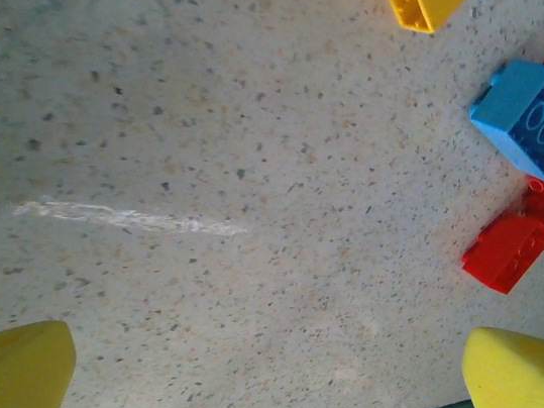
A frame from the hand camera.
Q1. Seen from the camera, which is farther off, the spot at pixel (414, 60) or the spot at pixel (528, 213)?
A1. My answer is the spot at pixel (528, 213).

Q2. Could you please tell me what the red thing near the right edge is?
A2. Toy building brick pieces

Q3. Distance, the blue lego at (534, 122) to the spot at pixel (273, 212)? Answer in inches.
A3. Straight line: 4.9 inches.

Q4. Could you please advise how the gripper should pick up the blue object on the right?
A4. Grip it firmly by opposite sides

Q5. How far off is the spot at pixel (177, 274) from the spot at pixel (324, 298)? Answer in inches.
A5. Straight line: 3.4 inches.

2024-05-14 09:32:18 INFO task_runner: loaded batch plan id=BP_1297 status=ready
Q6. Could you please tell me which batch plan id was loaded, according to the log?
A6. The loaded batch plan id was BP_1297.

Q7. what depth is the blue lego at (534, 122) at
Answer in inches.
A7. Looks like 7.0 inches.

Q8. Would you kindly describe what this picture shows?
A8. Yellow, blue and red toy bricks lie near the top and right edges of a speckled pale surface with a whitish streak, with two yellow gripper fingertips in the lower corners.

